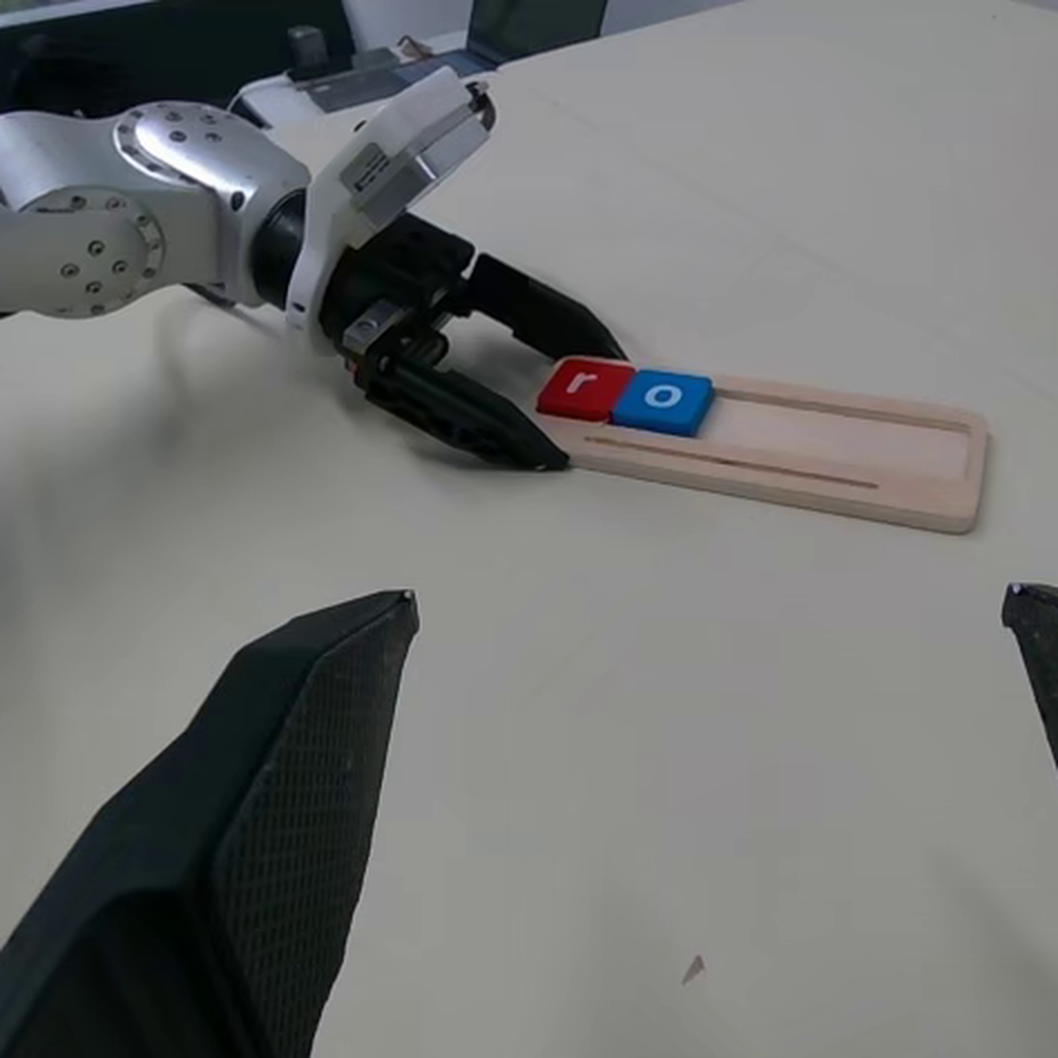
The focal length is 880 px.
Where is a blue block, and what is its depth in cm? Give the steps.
Pixel: (668, 402)
Endpoints: (620, 395), (708, 409)
Apparent size = sqrt((708 - 620)^2 + (409 - 395)^2) = 89 px
Physical size ≈ 3.4 cm
Distance from the camera = focal length * physical size / apparent size = 880 * 3.4 / 89 = 33.6 cm
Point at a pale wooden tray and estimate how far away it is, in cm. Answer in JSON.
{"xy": [855, 456], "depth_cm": 31.0}
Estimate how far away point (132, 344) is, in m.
0.415
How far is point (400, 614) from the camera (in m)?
0.098
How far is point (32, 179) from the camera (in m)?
0.288
